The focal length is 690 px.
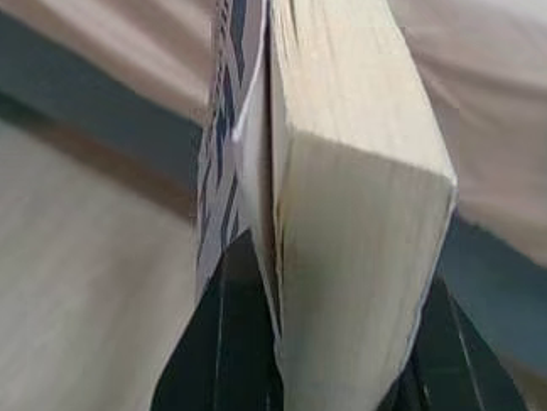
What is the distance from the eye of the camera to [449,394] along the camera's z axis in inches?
2.83

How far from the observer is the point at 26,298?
0.782m

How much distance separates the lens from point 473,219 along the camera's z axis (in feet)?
1.582

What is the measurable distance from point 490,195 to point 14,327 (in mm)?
551

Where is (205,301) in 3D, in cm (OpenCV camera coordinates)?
(-0.8, 1.1, 8.1)

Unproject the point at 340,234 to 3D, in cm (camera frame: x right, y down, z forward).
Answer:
(0.7, 0.3, 6.7)

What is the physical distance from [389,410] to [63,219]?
80.0cm

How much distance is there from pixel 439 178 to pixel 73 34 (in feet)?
1.725

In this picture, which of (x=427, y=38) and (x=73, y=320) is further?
(x=73, y=320)

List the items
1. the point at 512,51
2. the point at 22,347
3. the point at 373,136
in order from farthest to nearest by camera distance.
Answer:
the point at 22,347 → the point at 512,51 → the point at 373,136

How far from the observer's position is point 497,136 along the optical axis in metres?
0.423

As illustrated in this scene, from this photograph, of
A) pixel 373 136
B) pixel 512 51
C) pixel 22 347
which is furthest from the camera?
pixel 22 347

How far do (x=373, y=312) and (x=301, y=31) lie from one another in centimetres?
3.5

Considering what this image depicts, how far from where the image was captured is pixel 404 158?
6.5 centimetres

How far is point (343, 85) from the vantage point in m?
0.074

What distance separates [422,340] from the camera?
77mm

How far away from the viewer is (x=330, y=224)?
0.067m

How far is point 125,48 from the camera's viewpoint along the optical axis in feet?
1.721

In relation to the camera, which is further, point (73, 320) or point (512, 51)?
point (73, 320)

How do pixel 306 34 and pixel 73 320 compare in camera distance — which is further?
pixel 73 320

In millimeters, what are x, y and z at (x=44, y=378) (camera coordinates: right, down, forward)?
(-244, 183, 735)
